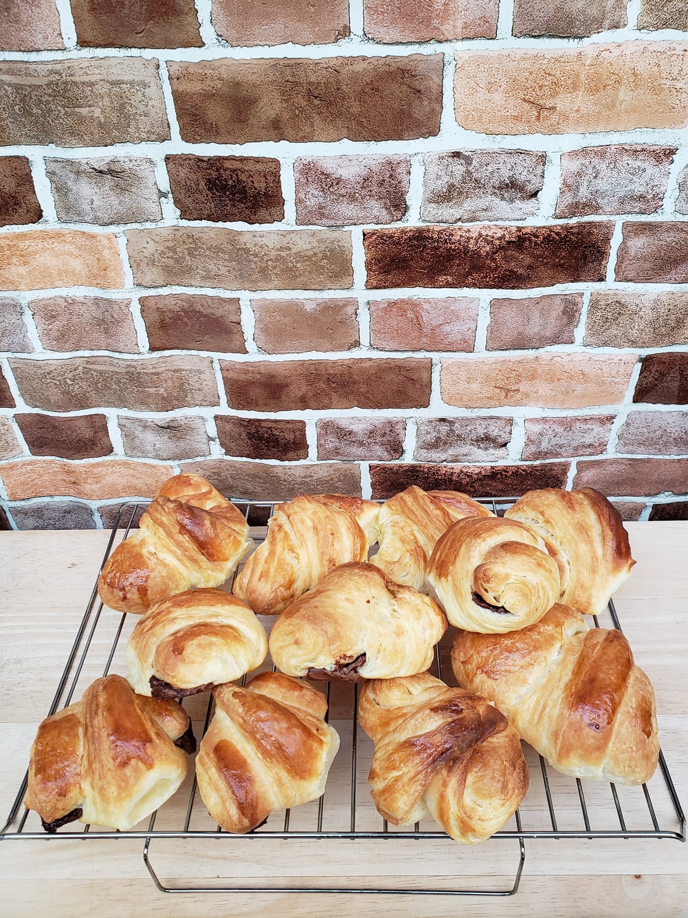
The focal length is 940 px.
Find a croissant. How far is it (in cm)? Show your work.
Location: (567, 695)
Edges: (459, 630), (657, 753)
Span in the image = sqrt((657 - 459)^2 + (753 - 630)^2) = 233 px
True span ≈ 13.0 cm
Depth = focal length * true span / span in the image = 940 * 13.0 / 233 = 52.4 cm
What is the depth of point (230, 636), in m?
0.526
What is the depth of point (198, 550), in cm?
59.3
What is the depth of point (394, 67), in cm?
57.6
